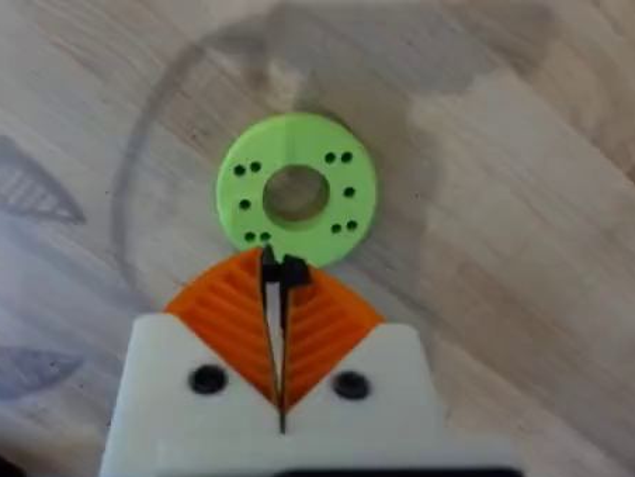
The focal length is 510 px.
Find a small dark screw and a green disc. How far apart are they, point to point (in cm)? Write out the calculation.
Small dark screw: at (208, 379), depth ≈ 14.1 cm
Green disc: at (295, 140), depth ≈ 26.9 cm
Difference across the image ≈ 9.7 cm
Depth difference = 26.9 - 14.1 = 12.8 cm
Distance = √(difference across the image² + depth difference²) = √(9.7² + 12.8²) = 16.1 cm
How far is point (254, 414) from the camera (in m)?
0.130
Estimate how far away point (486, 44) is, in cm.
26.7
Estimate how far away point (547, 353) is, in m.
0.336
